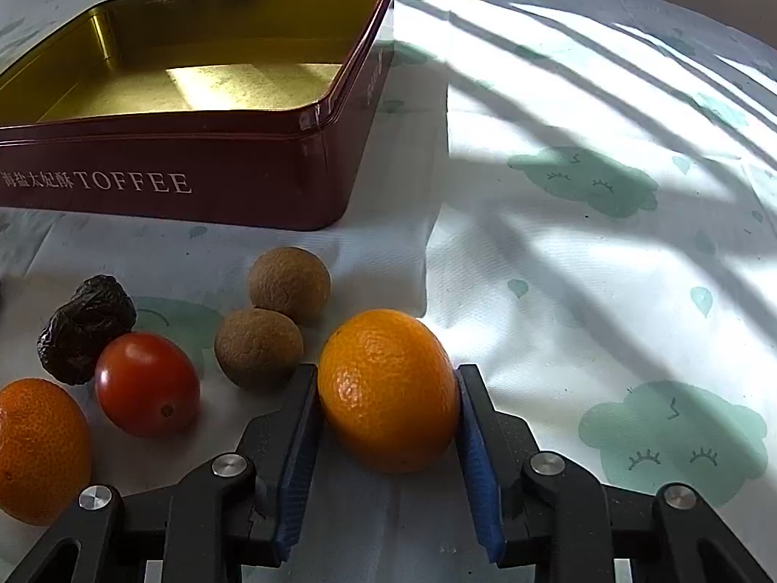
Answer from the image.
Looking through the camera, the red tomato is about 0.10m away.
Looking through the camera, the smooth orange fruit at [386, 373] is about 0.10m away.
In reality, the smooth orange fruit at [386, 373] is 0.03m wide.
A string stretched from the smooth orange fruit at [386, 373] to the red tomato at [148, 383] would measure 0.06m.
